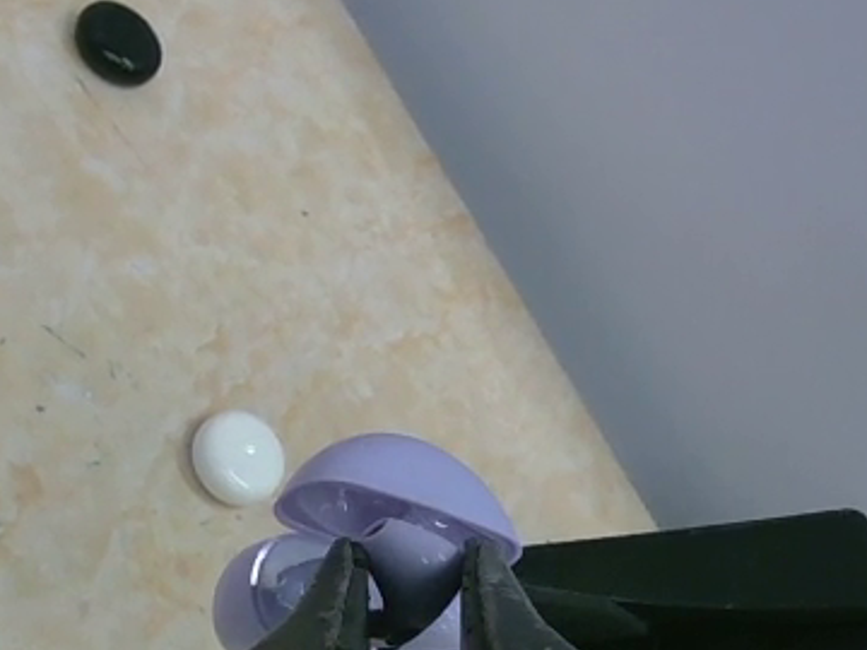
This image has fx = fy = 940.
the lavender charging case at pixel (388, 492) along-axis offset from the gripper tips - 13 mm.
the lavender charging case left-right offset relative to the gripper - Left by 5 mm.
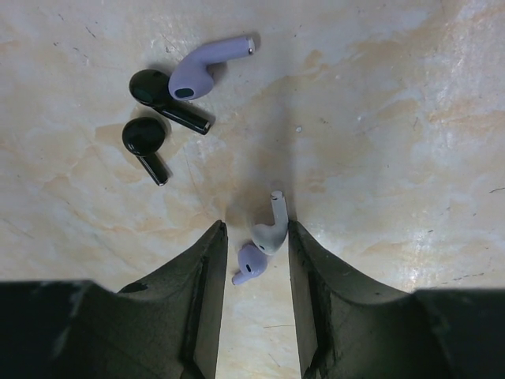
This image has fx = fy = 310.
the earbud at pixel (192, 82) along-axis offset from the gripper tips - 11 mm.
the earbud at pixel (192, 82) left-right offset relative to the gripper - Left by 22 mm.
